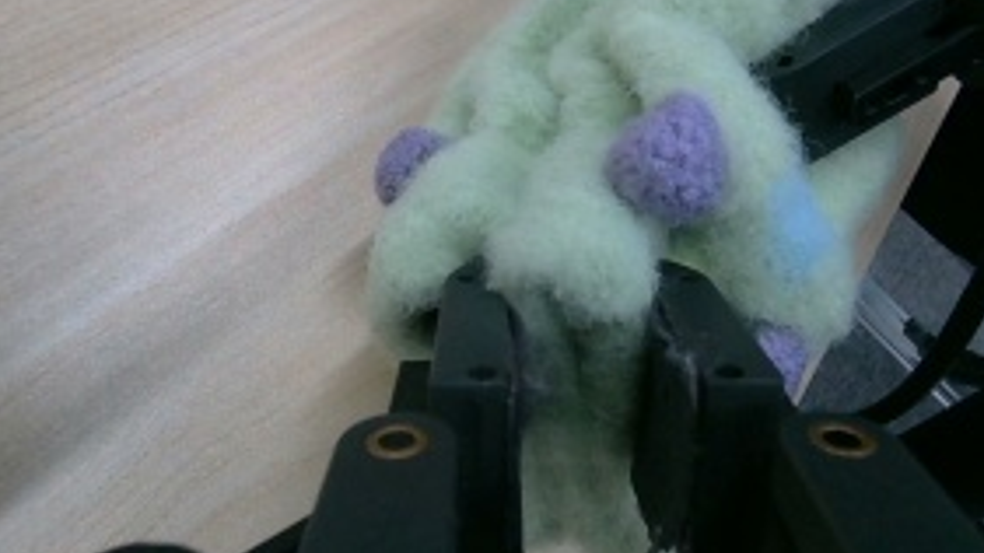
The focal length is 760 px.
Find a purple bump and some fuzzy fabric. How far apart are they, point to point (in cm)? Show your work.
Purple bump: pixel (667, 155), depth ≈ 8.7 cm
Fuzzy fabric: pixel (607, 155), depth ≈ 9.2 cm
Offset across the image ≈ 0.6 cm
Depth offset = 9.2 - 8.7 = 0.5 cm
Total distance = √(offset across the image² + depth offset²) = √(0.6² + 0.5²) = 0.8 cm
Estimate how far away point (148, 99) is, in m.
0.139
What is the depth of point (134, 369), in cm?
11.8
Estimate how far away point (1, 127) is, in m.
0.125
